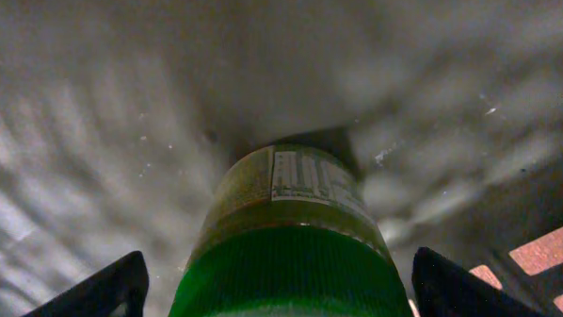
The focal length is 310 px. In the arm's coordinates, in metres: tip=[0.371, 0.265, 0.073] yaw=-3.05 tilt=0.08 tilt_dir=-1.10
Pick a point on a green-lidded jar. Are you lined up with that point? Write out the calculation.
Green-lidded jar: pixel (291, 267)
Spot straight below the gripper: (283, 189)
Offset right in the image ≈ 0.004 m
Offset up in the image ≈ 0.018 m (as if seen from straight overhead; perspective puts the point's pixel below the landing spot)
Image right, in the arm's axes = (cos(yaw), sin(yaw)) = (cos(-3.05), sin(-3.05)) = (-0.996, -0.091)
Image up, in the arm's axes = (-sin(yaw), cos(yaw)) = (0.091, -0.996)
Move = offset right · image right + offset up · image up = 0.004 · (-0.996, -0.091) + 0.018 · (0.091, -0.996) = (-0.002, -0.018) m
New position = tip + move = (0.371, 0.265) + (-0.002, -0.018) = (0.369, 0.247) m
Distance to move = √((-0.002)² + (-0.018)²) = 0.018 m
Lined up (within 0.02 m)? 0.018 < 0.02, so yes
